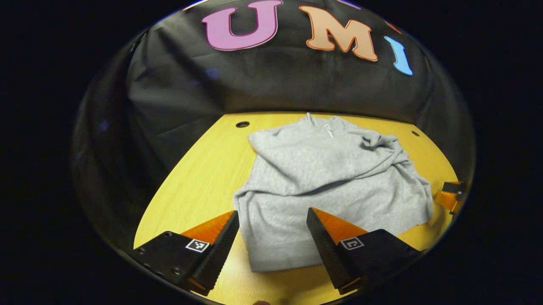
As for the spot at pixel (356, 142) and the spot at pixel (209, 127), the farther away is the spot at pixel (209, 127).
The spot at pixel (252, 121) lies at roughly 51.2 centimeters from the camera.
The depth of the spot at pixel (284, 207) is 20.6 centimeters.
